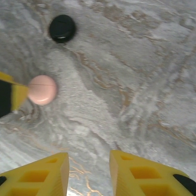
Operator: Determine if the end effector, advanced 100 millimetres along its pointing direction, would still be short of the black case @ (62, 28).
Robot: yes
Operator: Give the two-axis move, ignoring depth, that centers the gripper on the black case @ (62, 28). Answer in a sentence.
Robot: In its own frame, the gripper should go toward the black case @ (62, 28) by 41 millimetres to the left and 64 millimetres up.
